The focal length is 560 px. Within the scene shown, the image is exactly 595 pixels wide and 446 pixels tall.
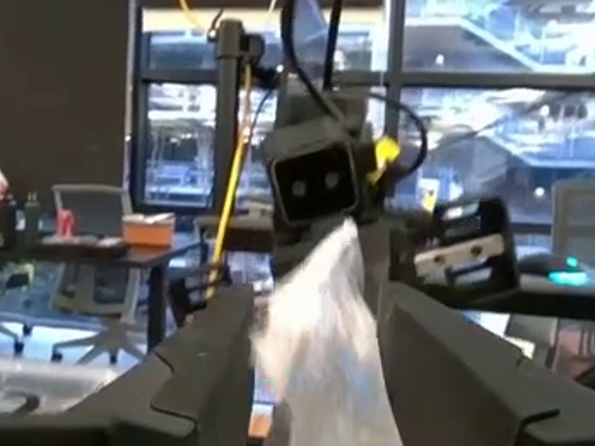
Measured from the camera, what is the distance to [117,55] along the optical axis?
3.37 metres

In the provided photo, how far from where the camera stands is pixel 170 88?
3481 millimetres

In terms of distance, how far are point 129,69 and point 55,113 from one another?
1.817 ft

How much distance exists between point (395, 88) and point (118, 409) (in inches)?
149.98

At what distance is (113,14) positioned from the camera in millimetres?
3353

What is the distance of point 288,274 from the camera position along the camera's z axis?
27.1 cm

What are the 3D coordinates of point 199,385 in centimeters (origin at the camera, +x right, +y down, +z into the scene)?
(-1.2, 1.9, 6.5)

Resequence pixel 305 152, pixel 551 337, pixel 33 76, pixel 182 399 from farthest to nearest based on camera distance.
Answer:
pixel 33 76, pixel 551 337, pixel 305 152, pixel 182 399

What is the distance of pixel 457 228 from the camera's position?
0.30 metres

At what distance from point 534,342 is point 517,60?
9.281 feet

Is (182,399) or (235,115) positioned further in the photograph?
(235,115)

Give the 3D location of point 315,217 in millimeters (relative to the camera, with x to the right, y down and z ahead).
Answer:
(9, -3, 304)

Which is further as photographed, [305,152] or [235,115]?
[235,115]

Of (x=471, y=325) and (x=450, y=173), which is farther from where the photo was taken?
(x=450, y=173)

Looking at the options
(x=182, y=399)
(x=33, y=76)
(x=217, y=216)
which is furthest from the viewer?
(x=33, y=76)

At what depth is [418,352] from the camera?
84 millimetres

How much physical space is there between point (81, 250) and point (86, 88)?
5.732 feet

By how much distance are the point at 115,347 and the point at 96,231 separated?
719 millimetres

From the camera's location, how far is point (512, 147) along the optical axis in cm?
370.3

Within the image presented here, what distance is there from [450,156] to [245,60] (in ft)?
9.32

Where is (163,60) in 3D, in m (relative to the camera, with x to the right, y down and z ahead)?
(-0.863, -1.039, 3.459)

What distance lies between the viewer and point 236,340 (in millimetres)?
79

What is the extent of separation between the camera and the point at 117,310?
2.86 m
